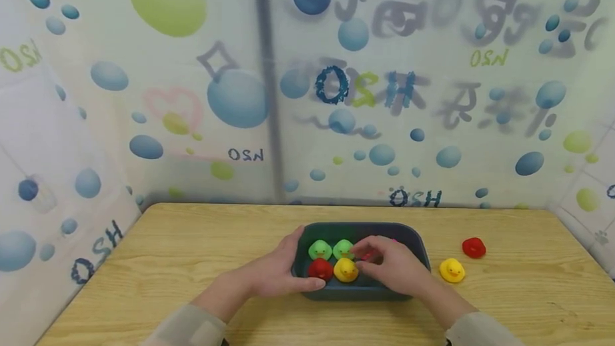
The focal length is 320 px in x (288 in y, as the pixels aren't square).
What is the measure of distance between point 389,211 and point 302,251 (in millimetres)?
259

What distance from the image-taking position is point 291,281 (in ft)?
1.68

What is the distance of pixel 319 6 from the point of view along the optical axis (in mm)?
551

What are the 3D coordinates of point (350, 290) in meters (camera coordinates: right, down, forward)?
(0.078, 0.236, 0.572)

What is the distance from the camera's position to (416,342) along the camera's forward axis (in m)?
0.49

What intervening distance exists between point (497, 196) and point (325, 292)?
0.49 metres

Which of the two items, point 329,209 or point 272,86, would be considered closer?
point 272,86

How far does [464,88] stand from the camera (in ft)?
1.97

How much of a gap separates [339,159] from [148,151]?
16.46 inches

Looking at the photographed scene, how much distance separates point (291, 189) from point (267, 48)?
14.06 inches

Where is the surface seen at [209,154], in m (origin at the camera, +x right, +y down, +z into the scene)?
(-0.215, -0.046, 0.732)

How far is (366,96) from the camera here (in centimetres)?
63.4

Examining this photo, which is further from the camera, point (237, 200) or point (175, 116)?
point (237, 200)

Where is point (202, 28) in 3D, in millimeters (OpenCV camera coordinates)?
(-179, -277, 566)

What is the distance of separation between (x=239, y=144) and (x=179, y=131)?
12.5 centimetres

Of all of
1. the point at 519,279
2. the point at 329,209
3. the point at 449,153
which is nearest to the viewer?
the point at 519,279

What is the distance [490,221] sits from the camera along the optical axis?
0.70 m

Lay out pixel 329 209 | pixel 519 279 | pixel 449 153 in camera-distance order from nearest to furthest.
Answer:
pixel 519 279 → pixel 449 153 → pixel 329 209

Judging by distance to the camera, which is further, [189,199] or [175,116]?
[189,199]

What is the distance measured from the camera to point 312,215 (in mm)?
767

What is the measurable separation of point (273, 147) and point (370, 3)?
36.6cm

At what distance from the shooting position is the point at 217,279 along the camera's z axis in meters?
0.48

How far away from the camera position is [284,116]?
0.66 metres
